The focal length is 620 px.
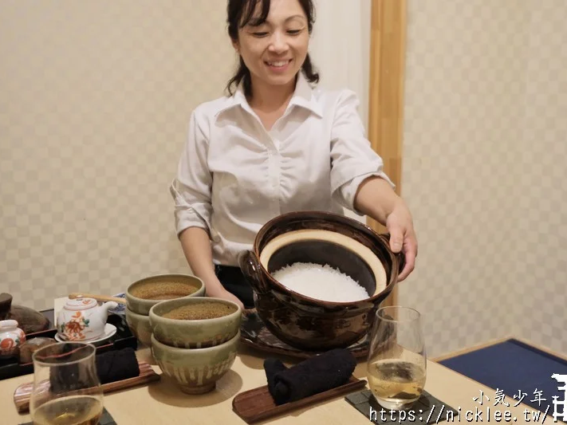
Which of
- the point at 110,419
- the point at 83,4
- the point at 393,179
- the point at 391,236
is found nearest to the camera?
the point at 110,419

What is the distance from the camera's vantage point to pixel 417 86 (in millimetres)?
2888

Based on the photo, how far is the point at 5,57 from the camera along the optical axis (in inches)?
88.1

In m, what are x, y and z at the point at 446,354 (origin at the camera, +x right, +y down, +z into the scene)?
(0.84, 0.73, 3.19)

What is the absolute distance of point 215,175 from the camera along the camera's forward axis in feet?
5.82

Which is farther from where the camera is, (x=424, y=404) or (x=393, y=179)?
(x=393, y=179)

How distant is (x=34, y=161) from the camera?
2.35 m

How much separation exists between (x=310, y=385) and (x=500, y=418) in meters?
0.31

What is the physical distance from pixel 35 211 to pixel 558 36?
2434mm

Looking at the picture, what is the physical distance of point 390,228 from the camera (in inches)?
53.6

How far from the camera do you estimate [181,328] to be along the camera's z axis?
104 centimetres

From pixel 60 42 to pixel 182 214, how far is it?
3.21 feet

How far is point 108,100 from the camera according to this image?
243cm

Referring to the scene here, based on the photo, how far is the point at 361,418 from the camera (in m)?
1.01

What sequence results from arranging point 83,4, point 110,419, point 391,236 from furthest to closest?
1. point 83,4
2. point 391,236
3. point 110,419

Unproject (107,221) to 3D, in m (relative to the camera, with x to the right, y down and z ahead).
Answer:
(-0.71, 0.04, 2.52)

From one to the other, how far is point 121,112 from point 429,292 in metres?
1.72

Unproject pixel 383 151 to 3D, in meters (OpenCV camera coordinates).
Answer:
(0.45, -0.27, 2.78)

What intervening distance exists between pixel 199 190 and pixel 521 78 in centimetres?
205

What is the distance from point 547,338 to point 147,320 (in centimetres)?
252

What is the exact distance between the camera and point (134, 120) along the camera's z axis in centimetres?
250

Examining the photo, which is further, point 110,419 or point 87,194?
point 87,194

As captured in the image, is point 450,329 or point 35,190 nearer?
point 35,190
